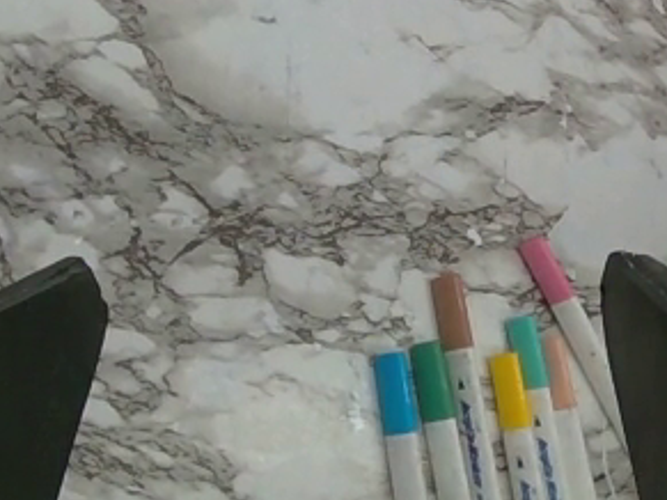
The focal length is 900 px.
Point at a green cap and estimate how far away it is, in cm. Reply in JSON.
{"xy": [427, 358], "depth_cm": 35.1}
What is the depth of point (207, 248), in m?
0.324
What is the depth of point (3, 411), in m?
0.111
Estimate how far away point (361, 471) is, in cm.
33.0
